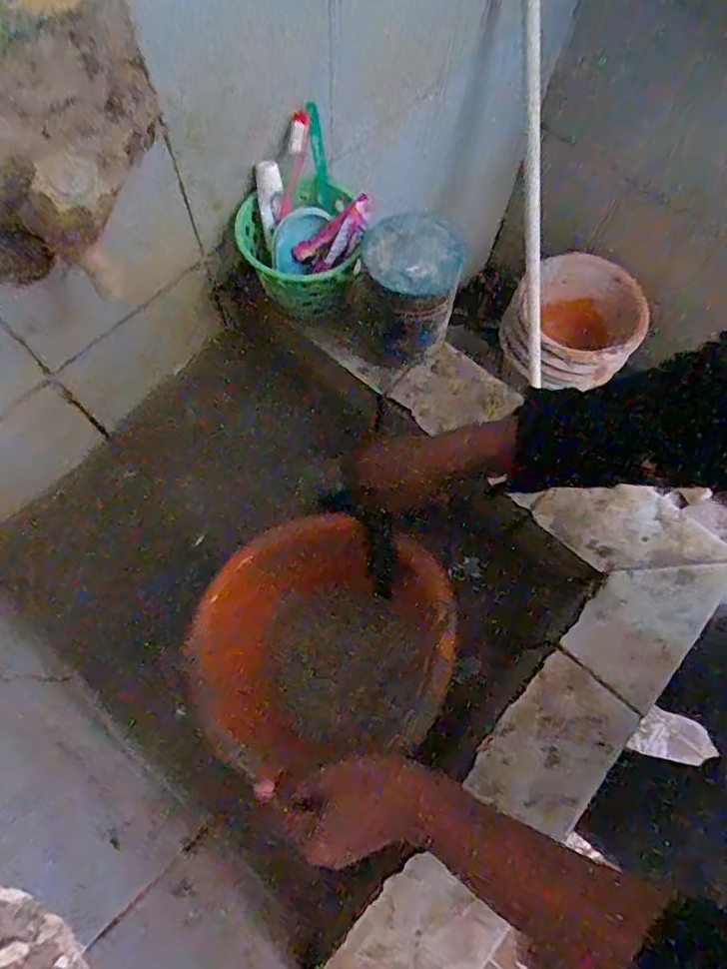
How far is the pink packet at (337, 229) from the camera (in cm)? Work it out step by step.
Endpoints: (296, 263), (370, 204)
Actual span ≈ 9.9 cm
Span in the image = sqrt((370 - 296)^2 + (263 - 204)^2) = 95 px
Focal length ≈ 560 px
Depth = focal length * actual span / span in the image = 560 * 9.9 / 95 = 58.4 cm
